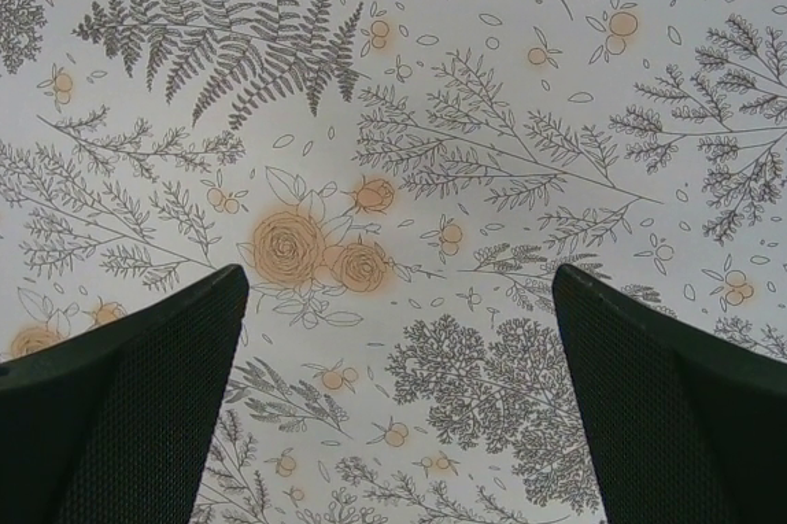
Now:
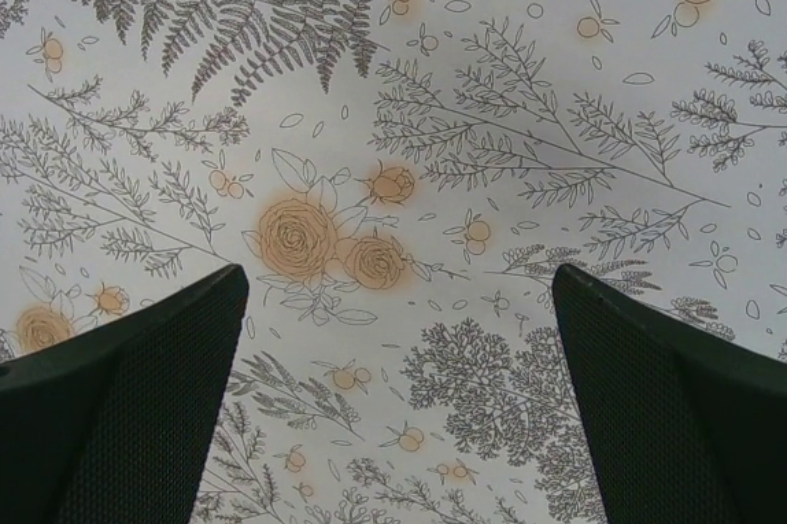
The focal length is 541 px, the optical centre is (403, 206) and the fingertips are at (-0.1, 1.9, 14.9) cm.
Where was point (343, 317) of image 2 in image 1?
[331, 320]
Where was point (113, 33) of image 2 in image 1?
[120, 67]
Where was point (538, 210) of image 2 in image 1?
[502, 213]
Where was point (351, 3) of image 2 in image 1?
[336, 39]
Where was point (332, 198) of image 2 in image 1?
[320, 209]
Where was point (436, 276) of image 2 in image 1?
[415, 276]
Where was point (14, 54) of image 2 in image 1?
[25, 87]
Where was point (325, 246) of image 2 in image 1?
[314, 254]
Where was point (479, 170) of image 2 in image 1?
[450, 180]
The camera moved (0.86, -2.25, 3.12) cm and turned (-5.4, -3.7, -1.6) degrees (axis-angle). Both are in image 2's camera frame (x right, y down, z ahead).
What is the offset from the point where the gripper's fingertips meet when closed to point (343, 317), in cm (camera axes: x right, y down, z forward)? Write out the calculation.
Match in image 1: (331, 320)
Lens distortion: small
Corrected for the turn = (331, 320) rotated by (5.4, 3.7, 1.6) degrees = (365, 266)
Parallax in y = 266 - 317 = -51 px
Pixels from centre = 266 - 206 = 60 px
Depth = (focal length · move down - pixels from centre · move ahead) / parallax = (541 · (-2.25) - 60 · 3.12) / (-51) = (-1217.25 - 187.2) / (-51) = -1404.45 / (-51) = 27.5 cm
Right of the camera = (x - centre x) · depth / focal length = (343 - 403) · 27.5 / 541 = -3.0 cm
Down from the camera = (y - centre y) · depth / focal length = (317 - 206) · 27.5 / 541 = 5.6 cm
Offset = (right, down, depth) - fingertips = (-3.0, 5.6, 27.5) - (-0.1, 1.9, 14.9) = (-2.9, 3.7, 12.6) cm
Is that point where the fingertips would close? no
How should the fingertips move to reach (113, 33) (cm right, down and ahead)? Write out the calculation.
Match in image 1: (120, 67)
Lens distortion: small
Corrected for the turn = (120, 67) rotated by (5.4, 3.7, 1.6) degrees = (160, 9)
Parallax in x = 160 - 113 = 47 px
Pixels from centre = 160 - 403 = -243 px
Depth = (focal length · move right - pixels from centre · move ahead) / parallax = (541 · 0.86 - (-243) · 3.12) / 47 = (465.26 - (-758.16)) / 47 = 1223.42 / 47 = 26.0 cm
Right of the camera ≈ -14.2 cm
Down from the camera ≈ -8.4 cm
Offset = (right, down, depth) - fingertips = (-14.2, -8.4, 26.0) - (-0.1, 1.9, 14.9) = (-14.1, -10.3, 11.1) cm
Is that point where the fingertips would close? no
